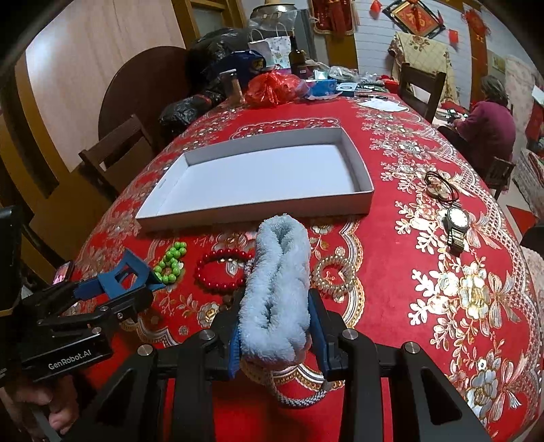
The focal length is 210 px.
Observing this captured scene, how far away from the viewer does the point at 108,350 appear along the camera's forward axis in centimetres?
8.4

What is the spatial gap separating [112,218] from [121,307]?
0.381m

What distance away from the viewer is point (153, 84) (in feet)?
2.744

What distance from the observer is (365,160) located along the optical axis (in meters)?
0.311

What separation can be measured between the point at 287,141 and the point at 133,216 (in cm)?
33.8

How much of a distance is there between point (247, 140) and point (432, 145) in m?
0.403

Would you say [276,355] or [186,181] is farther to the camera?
[186,181]

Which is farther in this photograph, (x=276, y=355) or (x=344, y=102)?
(x=344, y=102)

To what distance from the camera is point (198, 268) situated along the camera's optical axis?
0.223 meters

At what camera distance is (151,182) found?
43.2 cm

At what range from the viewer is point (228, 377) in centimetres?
6.1

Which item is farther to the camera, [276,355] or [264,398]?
[264,398]

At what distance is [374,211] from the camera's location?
0.234 meters

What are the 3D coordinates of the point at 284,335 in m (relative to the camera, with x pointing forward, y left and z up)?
(0.084, -0.005, -0.040)

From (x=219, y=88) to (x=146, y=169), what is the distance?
0.587m

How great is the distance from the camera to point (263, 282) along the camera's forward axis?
10.3cm

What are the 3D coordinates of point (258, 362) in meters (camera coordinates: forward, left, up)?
(0.082, 0.006, -0.054)
